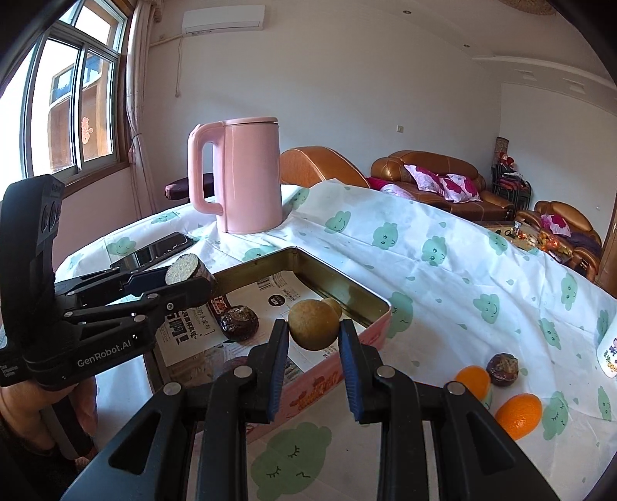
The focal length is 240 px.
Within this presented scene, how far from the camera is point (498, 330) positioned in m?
0.22

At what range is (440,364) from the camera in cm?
18.8

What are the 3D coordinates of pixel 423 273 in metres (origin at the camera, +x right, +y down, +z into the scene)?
(0.166, 0.012, 0.321)

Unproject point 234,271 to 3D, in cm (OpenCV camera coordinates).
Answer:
(-8.3, 0.7, 24.4)

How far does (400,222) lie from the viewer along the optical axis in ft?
1.33

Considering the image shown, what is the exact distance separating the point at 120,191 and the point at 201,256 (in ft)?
6.20

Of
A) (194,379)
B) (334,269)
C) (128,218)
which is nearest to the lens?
(194,379)

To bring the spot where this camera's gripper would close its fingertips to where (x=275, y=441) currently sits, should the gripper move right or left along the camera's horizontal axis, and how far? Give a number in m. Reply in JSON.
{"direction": "left", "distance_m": 0.027}

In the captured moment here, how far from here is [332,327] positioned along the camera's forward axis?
0.11m

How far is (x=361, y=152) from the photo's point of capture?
2.46m

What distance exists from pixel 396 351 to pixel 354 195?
337 millimetres

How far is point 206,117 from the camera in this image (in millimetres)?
1784

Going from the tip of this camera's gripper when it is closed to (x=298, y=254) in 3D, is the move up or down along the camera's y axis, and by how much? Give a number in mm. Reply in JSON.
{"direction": "up", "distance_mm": 50}

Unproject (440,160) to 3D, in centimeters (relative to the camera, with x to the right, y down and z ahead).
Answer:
(169.6, -137.8, 254.7)

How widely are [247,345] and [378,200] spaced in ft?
1.18

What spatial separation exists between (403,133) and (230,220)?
2895mm

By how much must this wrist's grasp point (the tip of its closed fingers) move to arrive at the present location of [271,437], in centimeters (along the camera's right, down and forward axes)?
(-3.0, 8.7, 0.7)

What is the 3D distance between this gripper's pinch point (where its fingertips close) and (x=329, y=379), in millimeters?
57

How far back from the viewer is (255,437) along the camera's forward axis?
13.0 cm

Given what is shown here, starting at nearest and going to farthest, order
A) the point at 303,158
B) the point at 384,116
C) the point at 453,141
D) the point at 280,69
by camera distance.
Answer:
the point at 303,158 → the point at 280,69 → the point at 384,116 → the point at 453,141

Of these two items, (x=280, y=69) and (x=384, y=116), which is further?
(x=384, y=116)

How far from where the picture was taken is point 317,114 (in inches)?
83.40

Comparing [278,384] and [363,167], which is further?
[363,167]

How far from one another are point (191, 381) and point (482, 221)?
2.99 meters

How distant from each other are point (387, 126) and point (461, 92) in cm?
167.0

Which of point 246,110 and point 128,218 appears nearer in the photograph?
point 128,218

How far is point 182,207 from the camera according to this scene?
467 mm
